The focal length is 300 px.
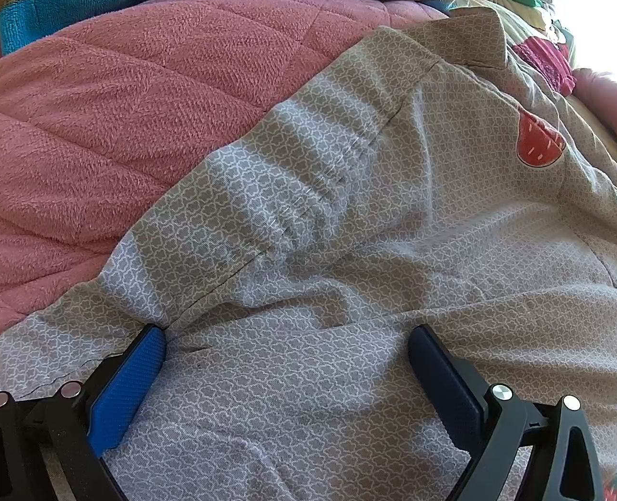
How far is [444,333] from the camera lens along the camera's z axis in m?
0.098

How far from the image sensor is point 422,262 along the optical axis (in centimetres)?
11.0

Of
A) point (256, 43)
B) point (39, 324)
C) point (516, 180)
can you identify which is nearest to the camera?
point (39, 324)

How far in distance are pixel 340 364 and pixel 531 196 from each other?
0.470ft

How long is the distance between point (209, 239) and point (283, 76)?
0.243 feet

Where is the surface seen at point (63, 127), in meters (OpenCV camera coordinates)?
(-0.095, -0.049, 0.078)

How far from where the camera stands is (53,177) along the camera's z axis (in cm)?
7.8

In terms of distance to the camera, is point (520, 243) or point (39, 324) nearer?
point (39, 324)

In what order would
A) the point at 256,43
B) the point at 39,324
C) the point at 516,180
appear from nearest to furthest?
1. the point at 39,324
2. the point at 256,43
3. the point at 516,180

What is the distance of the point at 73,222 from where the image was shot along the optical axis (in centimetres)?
8.3

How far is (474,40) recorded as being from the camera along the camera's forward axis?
0.115m

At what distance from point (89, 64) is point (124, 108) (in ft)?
0.114

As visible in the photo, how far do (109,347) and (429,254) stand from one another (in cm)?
12.6

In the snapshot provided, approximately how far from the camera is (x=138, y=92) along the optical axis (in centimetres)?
8.8

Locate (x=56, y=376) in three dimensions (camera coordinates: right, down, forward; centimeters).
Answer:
(-9.1, 4.7, 7.1)

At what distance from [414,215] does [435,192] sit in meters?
0.017

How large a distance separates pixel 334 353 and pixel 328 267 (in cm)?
3.2

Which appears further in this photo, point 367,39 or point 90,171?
point 367,39

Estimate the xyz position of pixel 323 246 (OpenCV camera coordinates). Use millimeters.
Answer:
(6, -2, 108)

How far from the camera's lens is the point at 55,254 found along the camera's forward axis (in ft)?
0.273

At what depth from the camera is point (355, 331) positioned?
10.0 centimetres

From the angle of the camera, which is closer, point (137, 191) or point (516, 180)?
point (137, 191)

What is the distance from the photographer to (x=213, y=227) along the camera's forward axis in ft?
0.298
